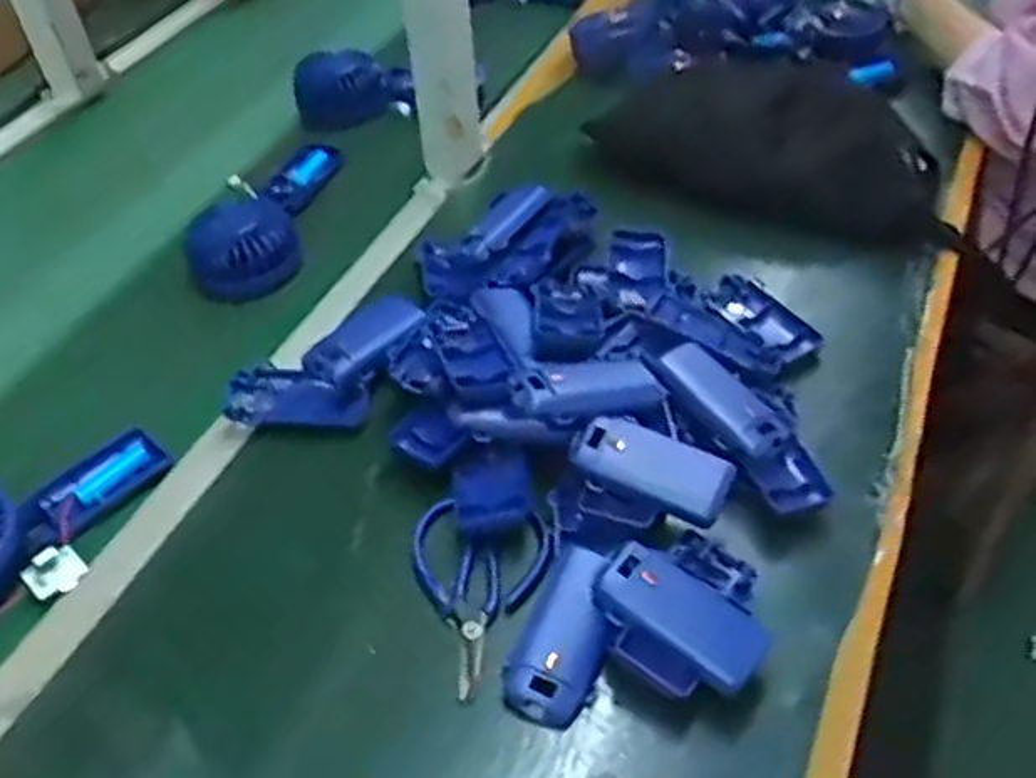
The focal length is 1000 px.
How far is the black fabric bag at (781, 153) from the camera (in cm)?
94.1
